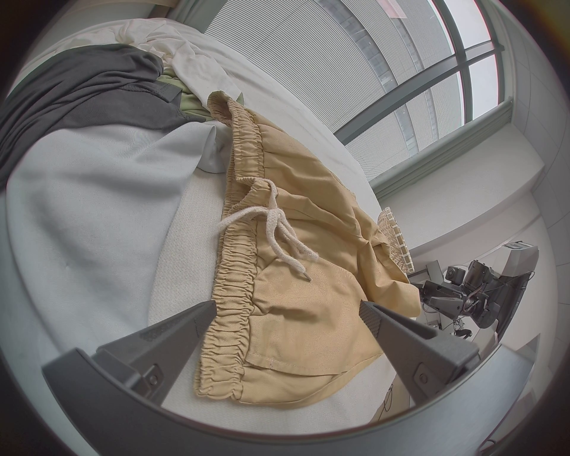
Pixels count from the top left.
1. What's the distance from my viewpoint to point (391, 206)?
1733 millimeters
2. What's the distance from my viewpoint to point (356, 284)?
227 millimeters
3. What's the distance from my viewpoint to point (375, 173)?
1594 millimeters
